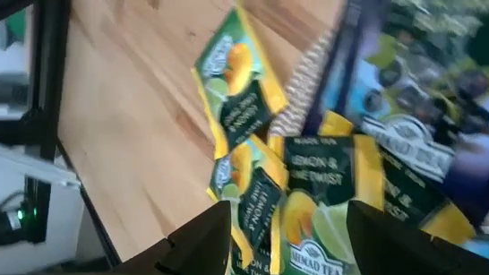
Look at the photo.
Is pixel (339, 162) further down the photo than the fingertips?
no

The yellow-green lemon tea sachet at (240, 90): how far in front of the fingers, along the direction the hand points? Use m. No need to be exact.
0.08

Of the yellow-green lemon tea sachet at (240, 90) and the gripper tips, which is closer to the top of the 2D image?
the yellow-green lemon tea sachet at (240, 90)

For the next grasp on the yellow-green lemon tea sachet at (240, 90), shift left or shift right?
left

